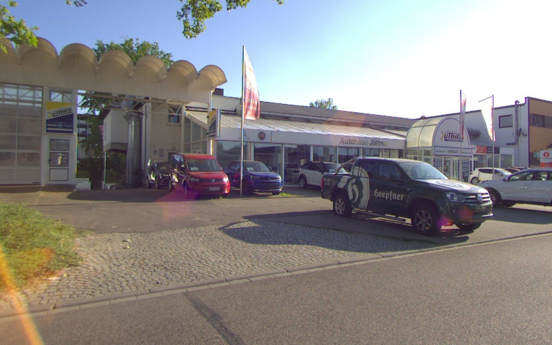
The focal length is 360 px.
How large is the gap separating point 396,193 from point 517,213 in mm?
6066

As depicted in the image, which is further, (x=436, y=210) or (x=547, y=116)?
(x=547, y=116)

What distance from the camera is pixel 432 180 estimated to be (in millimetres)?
8691

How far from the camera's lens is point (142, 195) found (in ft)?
46.4

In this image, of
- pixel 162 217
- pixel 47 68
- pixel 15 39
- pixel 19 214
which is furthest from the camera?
pixel 47 68

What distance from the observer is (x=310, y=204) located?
13.1 meters

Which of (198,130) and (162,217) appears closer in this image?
(162,217)

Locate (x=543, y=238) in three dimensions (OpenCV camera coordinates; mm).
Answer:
(5958, 1410, 8079)

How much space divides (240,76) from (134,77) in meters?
5.83

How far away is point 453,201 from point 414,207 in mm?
928

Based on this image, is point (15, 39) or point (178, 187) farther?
point (178, 187)

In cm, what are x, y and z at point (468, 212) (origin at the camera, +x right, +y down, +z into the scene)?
(441, 87, 829)

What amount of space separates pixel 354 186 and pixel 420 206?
2.28 metres

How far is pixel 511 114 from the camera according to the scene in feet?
127

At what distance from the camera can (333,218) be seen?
10.1 m

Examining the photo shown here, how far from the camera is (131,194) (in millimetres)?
14567

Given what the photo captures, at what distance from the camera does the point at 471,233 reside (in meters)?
8.62

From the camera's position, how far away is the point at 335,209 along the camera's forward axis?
11.5 meters

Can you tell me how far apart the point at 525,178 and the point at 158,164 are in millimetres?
17438

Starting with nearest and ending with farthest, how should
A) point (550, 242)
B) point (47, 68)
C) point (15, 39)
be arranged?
point (15, 39)
point (550, 242)
point (47, 68)

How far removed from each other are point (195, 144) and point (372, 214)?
17781mm

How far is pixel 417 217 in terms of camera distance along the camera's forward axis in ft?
28.7

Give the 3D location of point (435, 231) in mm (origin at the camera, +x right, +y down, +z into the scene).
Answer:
(3839, 1367, 8716)
